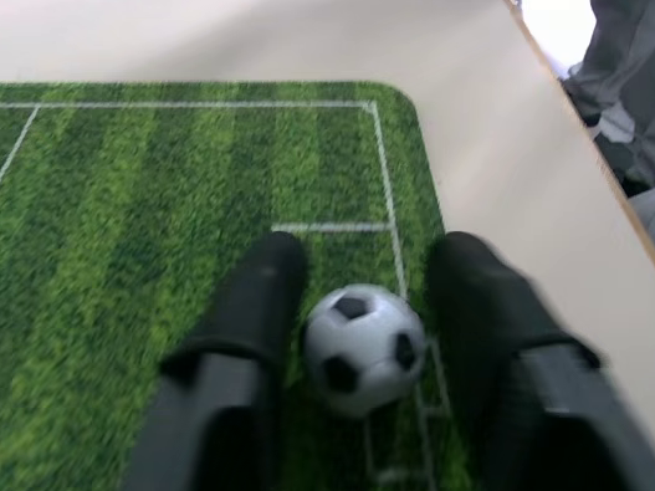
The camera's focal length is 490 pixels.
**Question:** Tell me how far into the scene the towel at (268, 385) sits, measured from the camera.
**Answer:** The camera can't see the towel from here.

**Question:** I'd like to know which is nearer the camera: the point at (494, 296) or the point at (533, 102).
**Answer:** The point at (494, 296)

**Question:** Depth of the field mat at (121, 254) from the viewer?
**Answer:** 11.8 cm

**Question:** Checking: how far is the point at (127, 292) from my camera right now?
**Answer:** 11.1 cm

**Question:** Any soccer ball in view?
**Answer:** Yep

